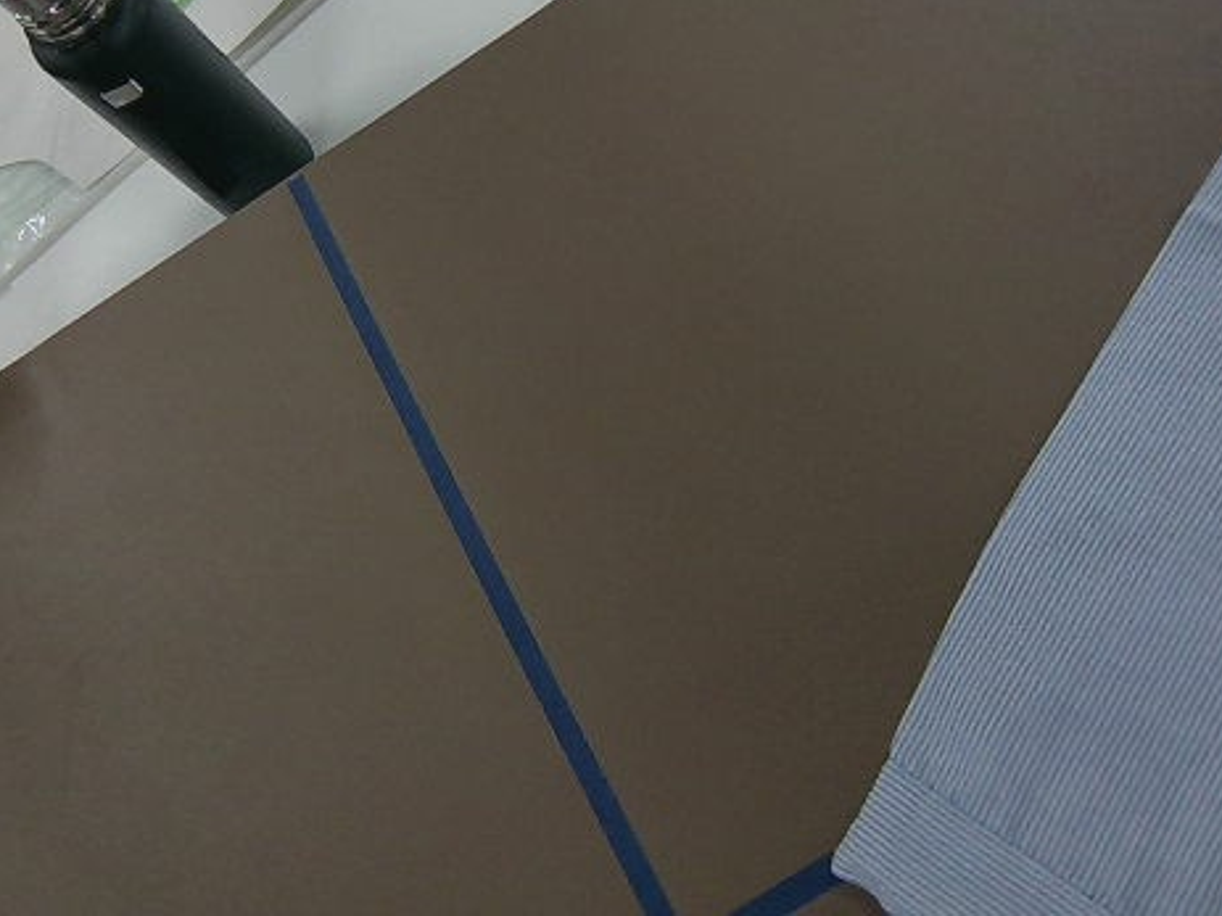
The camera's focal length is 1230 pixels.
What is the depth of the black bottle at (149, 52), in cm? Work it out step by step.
Actual size: about 6.8 cm
Endpoints: (93, 109), (186, 16)
Apparent size = sqrt((186 - 93)^2 + (109 - 16)^2) = 132 px
Depth = focal length * actual size / apparent size = 1230 * 6.8 / 132 = 63.4 cm
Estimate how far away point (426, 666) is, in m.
0.510
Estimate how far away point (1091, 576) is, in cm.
44.3
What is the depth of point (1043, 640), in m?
0.438
